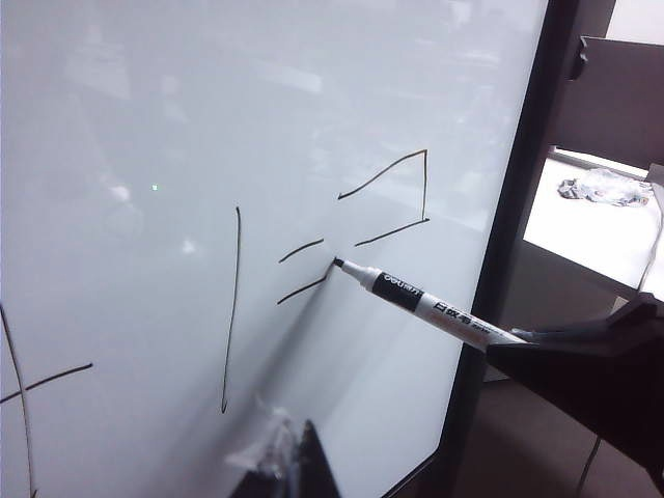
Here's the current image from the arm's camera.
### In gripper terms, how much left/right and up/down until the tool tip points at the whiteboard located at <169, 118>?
left 2.4 inches, up 1.3 inches

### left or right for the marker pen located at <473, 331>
right

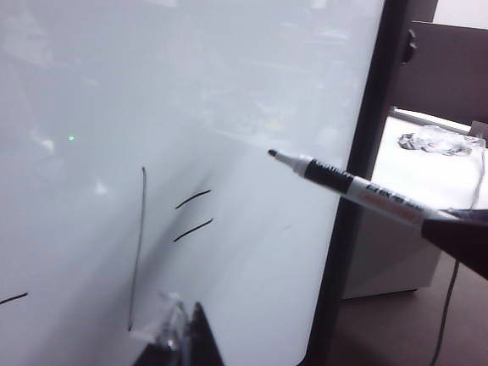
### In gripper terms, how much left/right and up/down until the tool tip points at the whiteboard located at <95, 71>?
left 2.3 inches, up 1.0 inches

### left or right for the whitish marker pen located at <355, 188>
right

